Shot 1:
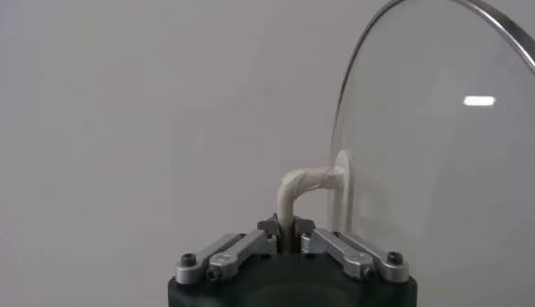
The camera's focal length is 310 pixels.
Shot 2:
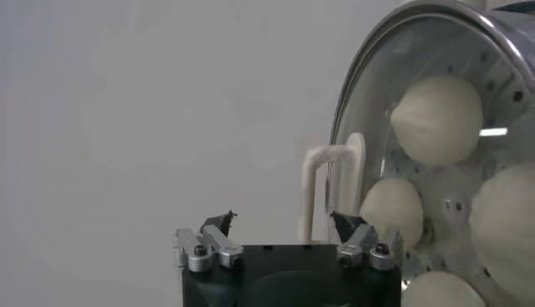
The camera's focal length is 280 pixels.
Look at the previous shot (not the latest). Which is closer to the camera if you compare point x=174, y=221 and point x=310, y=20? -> point x=310, y=20
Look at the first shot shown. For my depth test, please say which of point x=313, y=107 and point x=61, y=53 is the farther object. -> point x=61, y=53
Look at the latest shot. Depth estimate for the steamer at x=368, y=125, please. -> about 31.0 centimeters
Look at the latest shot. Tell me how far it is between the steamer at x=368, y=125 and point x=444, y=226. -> about 12.6 centimeters
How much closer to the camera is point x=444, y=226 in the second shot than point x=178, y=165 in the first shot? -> 33.5 centimeters
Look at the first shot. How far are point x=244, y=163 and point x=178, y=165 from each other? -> about 12.7 centimeters
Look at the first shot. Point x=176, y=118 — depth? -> about 57.4 centimeters
